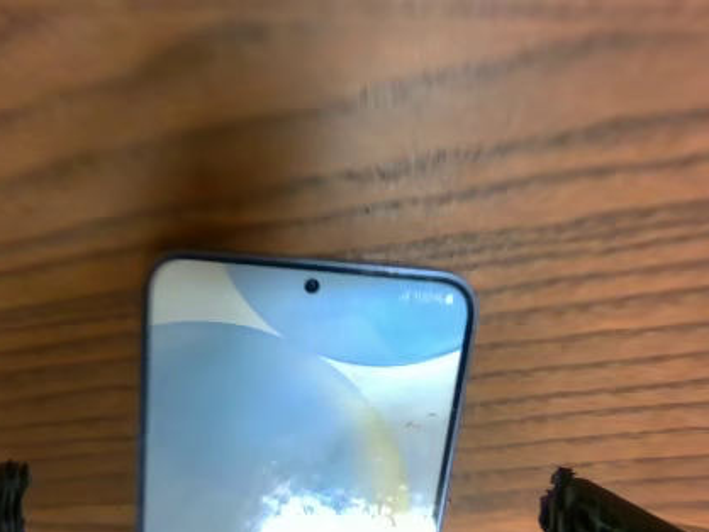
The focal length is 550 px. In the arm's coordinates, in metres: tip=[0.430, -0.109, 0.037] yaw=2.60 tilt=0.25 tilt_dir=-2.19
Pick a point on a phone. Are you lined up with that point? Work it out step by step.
Phone: pixel (307, 353)
Going straight down, the gripper lands at: (284, 417)
Error right in the image ~ 0.005 m
Error up in the image ~ 0.016 m
Image right, in the arm's axes = (cos(yaw), sin(yaw)) = (cos(2.60), sin(2.60)) = (-0.857, 0.516)
Image up, in the arm's axes = (-sin(yaw), cos(yaw)) = (-0.516, -0.857)
Move = error right * image right + error up * image up = 0.005 * (-0.857, 0.516) + 0.016 * (-0.516, -0.857) = (-0.013, -0.011) m
Goal = tip + move = (0.430, -0.109) + (-0.013, -0.011) = (0.417, -0.120) m
Length of the move = sqrt((-0.013)**2 + (-0.011)**2) = 0.017 m
Lined up (within 0.02 m)? 0.017 < 0.02, so yes
